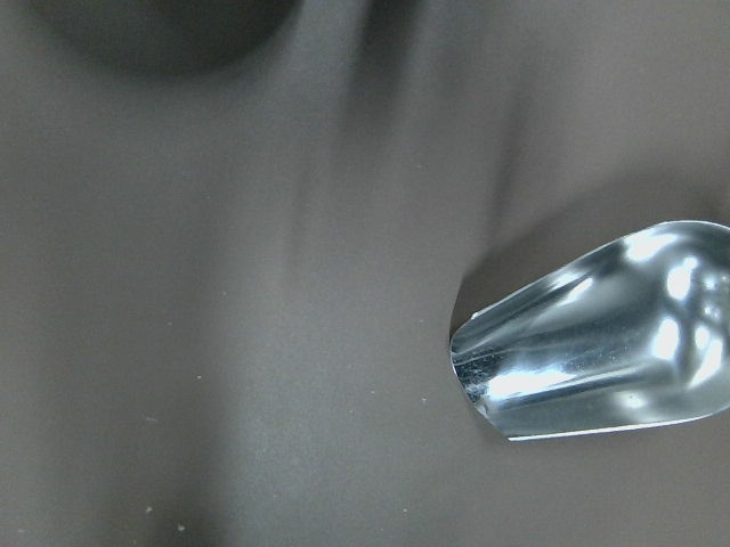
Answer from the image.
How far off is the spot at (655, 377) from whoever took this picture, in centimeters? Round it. 25 centimeters
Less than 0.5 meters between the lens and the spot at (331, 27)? yes
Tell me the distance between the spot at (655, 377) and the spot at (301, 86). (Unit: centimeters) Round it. 22 centimeters
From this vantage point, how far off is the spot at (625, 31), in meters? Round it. 0.25 meters
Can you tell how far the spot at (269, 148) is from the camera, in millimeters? 245 millimeters
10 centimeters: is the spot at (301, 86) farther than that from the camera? yes
